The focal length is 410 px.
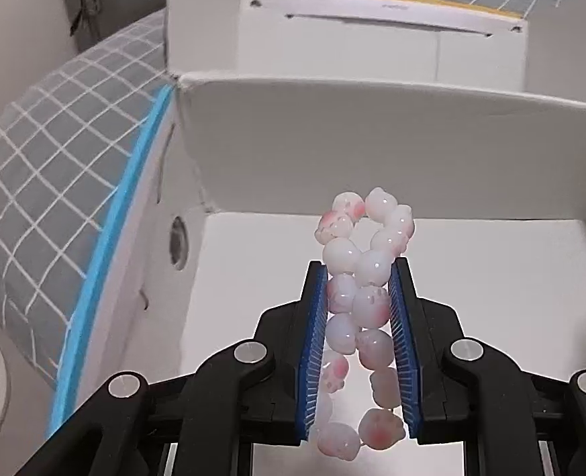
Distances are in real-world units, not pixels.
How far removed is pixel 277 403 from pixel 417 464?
184mm

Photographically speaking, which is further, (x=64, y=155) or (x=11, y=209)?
(x=64, y=155)

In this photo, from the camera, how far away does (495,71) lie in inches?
15.95

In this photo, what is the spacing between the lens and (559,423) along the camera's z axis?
0.059 metres

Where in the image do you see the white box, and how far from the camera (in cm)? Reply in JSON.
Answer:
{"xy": [492, 287], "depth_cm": 26.9}

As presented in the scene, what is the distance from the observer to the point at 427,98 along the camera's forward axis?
21.7cm

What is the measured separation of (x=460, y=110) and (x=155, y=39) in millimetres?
424

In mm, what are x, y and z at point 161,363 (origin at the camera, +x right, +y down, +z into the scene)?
(-75, 72, 219)

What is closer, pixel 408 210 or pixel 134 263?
pixel 408 210

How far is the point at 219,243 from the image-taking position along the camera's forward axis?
29.8cm

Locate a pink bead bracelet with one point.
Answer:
[364,268]

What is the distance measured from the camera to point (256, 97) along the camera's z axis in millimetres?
226

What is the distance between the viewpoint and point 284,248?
0.295 meters

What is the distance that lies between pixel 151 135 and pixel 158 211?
4.1 centimetres

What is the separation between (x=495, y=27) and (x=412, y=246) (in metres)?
0.304

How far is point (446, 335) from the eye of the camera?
82 millimetres

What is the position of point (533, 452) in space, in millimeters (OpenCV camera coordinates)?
(34, 34, 49)

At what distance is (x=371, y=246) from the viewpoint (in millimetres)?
124

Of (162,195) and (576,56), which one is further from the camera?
(576,56)
